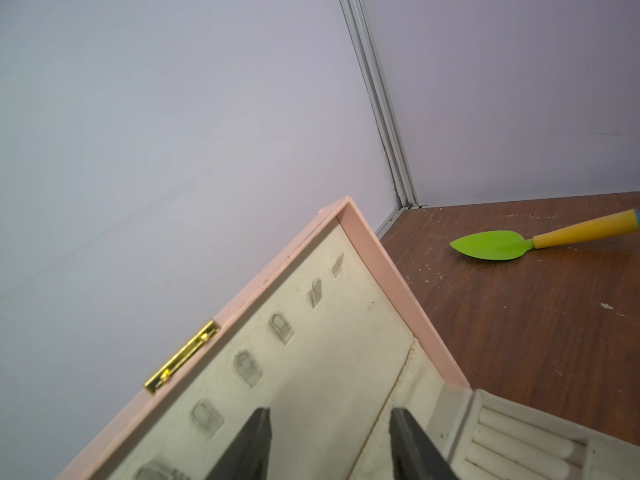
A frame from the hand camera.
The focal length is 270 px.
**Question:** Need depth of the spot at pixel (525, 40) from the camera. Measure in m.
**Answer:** 0.415

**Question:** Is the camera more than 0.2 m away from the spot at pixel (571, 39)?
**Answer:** yes

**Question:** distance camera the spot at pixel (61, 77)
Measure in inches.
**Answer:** 11.4

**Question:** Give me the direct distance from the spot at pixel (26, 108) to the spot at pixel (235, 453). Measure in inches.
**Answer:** 14.8

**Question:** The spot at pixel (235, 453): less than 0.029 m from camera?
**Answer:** no

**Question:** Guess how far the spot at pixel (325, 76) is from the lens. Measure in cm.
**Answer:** 51.4

